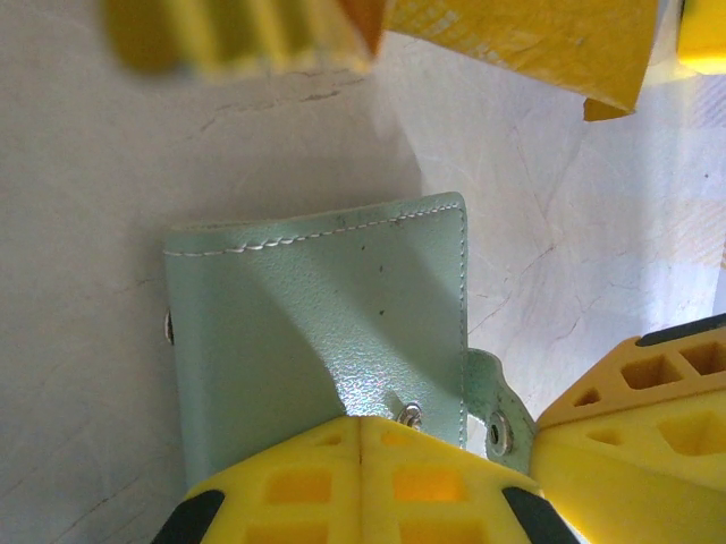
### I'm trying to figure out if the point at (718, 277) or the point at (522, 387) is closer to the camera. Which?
point at (522, 387)

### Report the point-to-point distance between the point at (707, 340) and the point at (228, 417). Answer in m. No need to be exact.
0.10

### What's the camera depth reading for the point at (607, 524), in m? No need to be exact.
0.08

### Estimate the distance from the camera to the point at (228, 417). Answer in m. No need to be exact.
0.07

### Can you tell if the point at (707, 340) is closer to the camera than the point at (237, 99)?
Nope.

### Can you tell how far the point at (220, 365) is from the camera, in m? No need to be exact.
0.07

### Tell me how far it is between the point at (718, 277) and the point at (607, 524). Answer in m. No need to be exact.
0.58

